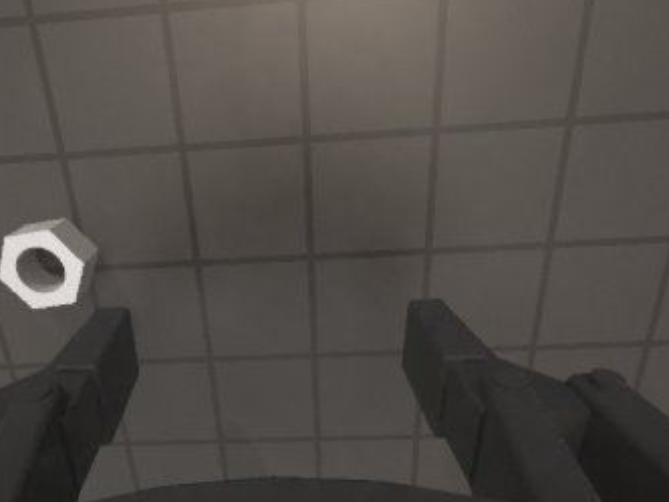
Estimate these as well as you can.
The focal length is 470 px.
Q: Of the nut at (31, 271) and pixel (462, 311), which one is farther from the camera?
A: Pixel (462, 311).
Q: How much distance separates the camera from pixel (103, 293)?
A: 12.0 centimetres.
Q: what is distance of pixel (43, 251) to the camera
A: 11.4 centimetres.
